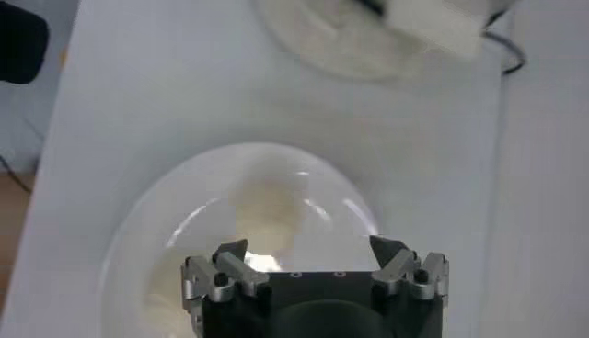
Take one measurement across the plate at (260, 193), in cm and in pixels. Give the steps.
Real span: about 29.3 cm
Opposite edges: (101, 280), (353, 187)
Span in the image = sqrt((353 - 101)^2 + (280 - 187)^2) = 269 px
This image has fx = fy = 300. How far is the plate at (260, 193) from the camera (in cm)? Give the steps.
Depth = focal length * real span / span in the image = 300 * 29.3 / 269 = 32.7 cm
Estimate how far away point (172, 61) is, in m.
0.342
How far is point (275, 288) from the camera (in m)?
0.153
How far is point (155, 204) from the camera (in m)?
0.315
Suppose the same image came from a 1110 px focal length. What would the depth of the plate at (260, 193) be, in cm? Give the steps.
Depth = focal length * real span / span in the image = 1110 * 29.3 / 269 = 120.9 cm
